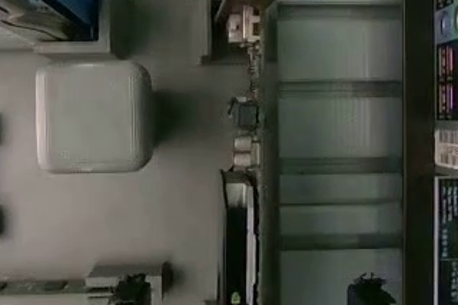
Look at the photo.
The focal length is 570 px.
If someone accidentally deleted half the image and the grey block at (93, 116) survived, which half went, right or left? Answer in JSON. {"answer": "right"}
Drawing a vertical line through the grey block at (93, 116), how many of the gpu and the grey block at (93, 116) lie strictly to its right in the picture: one or none? Answer in JSON. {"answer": "one"}
